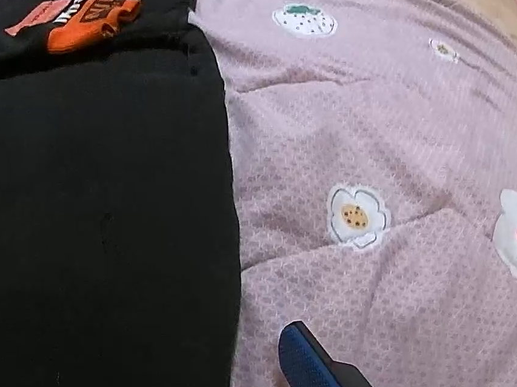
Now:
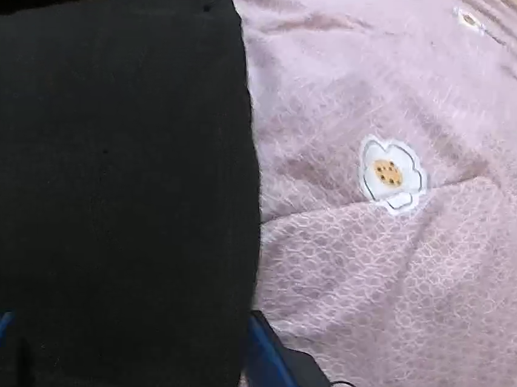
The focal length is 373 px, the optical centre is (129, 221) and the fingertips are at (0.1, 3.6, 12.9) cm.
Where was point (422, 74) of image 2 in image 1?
[391, 117]
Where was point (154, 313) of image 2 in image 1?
[154, 346]
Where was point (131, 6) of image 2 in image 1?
[124, 70]
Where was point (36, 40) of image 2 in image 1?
[39, 105]
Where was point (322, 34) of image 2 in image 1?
[297, 88]
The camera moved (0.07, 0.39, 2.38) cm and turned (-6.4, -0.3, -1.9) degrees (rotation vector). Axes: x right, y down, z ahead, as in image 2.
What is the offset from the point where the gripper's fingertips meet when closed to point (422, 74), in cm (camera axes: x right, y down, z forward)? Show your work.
Match in image 1: (391, 117)
Lens distortion: too large to triangulate
Estimated depth ≈ 14.7 cm
Right of the camera ≈ 16.4 cm
Down from the camera ≈ -8.2 cm
From the fingertips = (right, down, depth) - fingertips = (16.4, -8.2, 14.7) - (0.1, 3.6, 12.9) = (16.3, -11.8, 1.8) cm
Between the fingers? no
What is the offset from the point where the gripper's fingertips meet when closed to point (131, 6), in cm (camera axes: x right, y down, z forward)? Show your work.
Match in image 1: (124, 70)
Lens distortion: too large to triangulate
Estimated depth ≈ 20.4 cm
Right of the camera ≈ 0.1 cm
Down from the camera ≈ -13.4 cm
From the fingertips = (right, down, depth) - fingertips = (0.1, -13.4, 20.4) - (0.1, 3.6, 12.9) = (0.0, -17.0, 7.5) cm
Between the fingers? no
